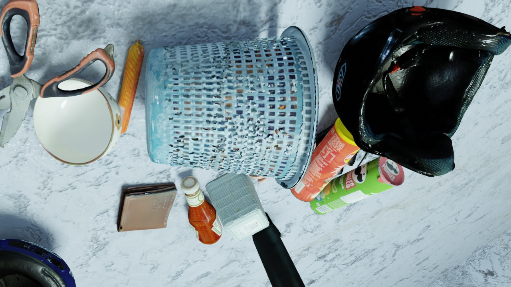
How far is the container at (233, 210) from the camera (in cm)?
74.9
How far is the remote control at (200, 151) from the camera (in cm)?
65.9
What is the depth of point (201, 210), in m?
0.73
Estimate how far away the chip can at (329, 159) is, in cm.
76.5
